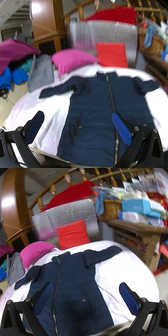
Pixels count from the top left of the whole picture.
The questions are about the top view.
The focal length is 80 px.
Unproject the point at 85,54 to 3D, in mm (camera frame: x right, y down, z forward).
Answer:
(17, -269, 700)

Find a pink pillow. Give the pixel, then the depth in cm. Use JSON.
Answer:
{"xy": [73, 60], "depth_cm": 62.5}

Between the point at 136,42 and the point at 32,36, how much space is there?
203.34 inches

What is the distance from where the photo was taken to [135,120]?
28.6 centimetres

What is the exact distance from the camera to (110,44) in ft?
3.065

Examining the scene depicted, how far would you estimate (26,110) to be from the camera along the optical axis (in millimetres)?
396

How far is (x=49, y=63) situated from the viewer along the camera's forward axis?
0.719 meters

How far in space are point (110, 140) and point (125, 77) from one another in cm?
48.8

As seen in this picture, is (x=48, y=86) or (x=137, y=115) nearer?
(x=137, y=115)

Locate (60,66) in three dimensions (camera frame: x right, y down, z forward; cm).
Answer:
(-18.7, -14.1, 60.7)

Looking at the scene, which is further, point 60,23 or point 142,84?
point 60,23

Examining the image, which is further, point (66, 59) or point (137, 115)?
point (66, 59)

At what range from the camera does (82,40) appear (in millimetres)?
1000

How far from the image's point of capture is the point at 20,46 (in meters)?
0.490

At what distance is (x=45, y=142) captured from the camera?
249mm

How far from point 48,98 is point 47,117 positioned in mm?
153

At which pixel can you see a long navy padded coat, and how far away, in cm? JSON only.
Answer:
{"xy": [94, 109], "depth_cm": 37.7}

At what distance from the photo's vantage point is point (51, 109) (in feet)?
1.317

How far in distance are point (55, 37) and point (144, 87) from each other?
103.3cm

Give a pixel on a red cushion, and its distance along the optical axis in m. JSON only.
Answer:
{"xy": [111, 55], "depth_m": 0.906}
